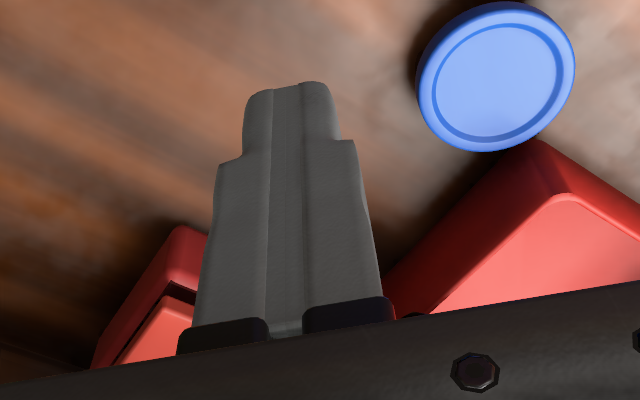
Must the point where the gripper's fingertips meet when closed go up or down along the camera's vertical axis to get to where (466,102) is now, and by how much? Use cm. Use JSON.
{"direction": "up", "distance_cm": 2.2}

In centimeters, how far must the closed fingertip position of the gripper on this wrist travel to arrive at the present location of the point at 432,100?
10.1

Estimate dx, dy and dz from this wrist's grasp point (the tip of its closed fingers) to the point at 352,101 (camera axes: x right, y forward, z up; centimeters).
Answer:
(1.9, 10.5, 2.5)

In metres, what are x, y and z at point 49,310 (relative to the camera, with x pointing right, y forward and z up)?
(-0.143, 0.324, -0.058)

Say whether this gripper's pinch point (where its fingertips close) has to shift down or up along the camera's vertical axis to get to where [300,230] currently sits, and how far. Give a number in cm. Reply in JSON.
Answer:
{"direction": "down", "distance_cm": 2.1}

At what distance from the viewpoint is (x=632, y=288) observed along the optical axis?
0.214 ft

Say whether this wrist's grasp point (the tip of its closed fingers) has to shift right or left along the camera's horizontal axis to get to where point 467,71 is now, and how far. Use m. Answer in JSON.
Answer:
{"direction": "right", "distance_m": 0.062}

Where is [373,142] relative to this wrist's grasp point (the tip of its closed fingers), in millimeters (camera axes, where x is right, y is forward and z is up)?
(29, 117, 9)

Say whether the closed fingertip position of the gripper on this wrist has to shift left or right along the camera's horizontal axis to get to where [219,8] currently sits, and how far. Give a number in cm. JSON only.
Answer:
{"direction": "left", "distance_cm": 3.2}

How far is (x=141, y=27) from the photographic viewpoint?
23.4cm

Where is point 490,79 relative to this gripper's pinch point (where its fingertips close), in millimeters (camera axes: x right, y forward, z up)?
(71, 83, 30)

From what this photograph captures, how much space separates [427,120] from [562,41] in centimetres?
5.7

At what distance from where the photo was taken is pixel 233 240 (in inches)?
3.94

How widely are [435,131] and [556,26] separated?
0.191ft

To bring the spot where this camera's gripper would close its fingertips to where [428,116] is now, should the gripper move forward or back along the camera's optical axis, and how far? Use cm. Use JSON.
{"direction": "forward", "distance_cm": 9.0}

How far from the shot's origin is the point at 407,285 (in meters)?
0.293

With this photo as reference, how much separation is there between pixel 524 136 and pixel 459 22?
5.7cm

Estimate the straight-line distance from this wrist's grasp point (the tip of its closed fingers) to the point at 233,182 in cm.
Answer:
4.2

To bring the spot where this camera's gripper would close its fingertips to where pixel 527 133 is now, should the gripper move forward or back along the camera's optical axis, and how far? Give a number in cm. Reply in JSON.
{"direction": "forward", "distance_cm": 9.7}

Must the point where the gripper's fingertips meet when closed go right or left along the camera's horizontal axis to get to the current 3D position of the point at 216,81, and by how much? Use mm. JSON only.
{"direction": "left", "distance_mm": 37}
